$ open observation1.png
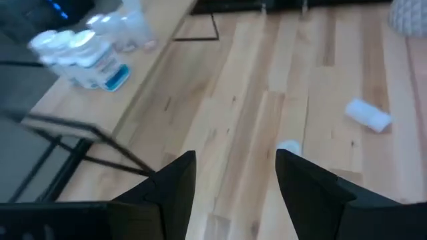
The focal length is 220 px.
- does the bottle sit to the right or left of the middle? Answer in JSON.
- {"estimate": "left"}
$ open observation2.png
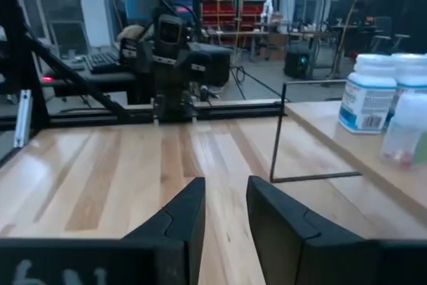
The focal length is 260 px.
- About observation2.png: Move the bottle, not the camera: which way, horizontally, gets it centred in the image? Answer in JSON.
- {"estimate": "left"}
